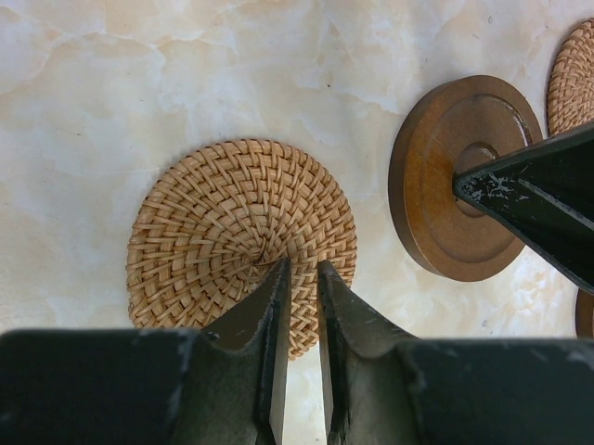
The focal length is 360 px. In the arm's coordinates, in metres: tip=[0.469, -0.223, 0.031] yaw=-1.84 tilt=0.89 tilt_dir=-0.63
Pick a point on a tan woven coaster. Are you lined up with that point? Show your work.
Tan woven coaster: pixel (244, 204)
Going straight down, the gripper lands at: (297, 267)
Gap right in the picture: about -0.024 m
Gap up in the picture: about 0.027 m
Picture right, in the arm's axes = (cos(yaw), sin(yaw)) = (cos(-1.84), sin(-1.84)) = (-0.266, -0.964)
Picture up, in the arm's axes = (-sin(yaw), cos(yaw)) = (0.964, -0.266)
Move = gap right * picture right + gap up * picture up = -0.024 * (-0.266, -0.964) + 0.027 * (0.964, -0.266) = (0.032, 0.016) m
Goal = tip + move = (0.469, -0.223) + (0.032, 0.016) = (0.501, -0.207) m
Length of the move = sqrt(0.032^2 + 0.016^2) = 0.036 m
Lined up (within 0.02 m)? 0.036 >= 0.02, so no
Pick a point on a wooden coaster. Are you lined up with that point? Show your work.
Wooden coaster: pixel (475, 120)
Going straight down, the gripper lands at: (297, 267)
Gap right in the picture: about 0.098 m
Gap up in the picture: about 0.071 m
Picture right, in the arm's axes = (cos(yaw), sin(yaw)) = (cos(-1.84), sin(-1.84)) = (-0.266, -0.964)
Picture up, in the arm's axes = (-sin(yaw), cos(yaw)) = (0.964, -0.266)
Move = gap right * picture right + gap up * picture up = 0.098 * (-0.266, -0.964) + 0.071 * (0.964, -0.266) = (0.042, -0.113) m
Goal = tip + move = (0.469, -0.223) + (0.042, -0.113) = (0.511, -0.336) m
Length of the move = sqrt(0.042^2 + (-0.113)^2) = 0.121 m
Lined up (within 0.02 m)? 0.121 >= 0.02, so no
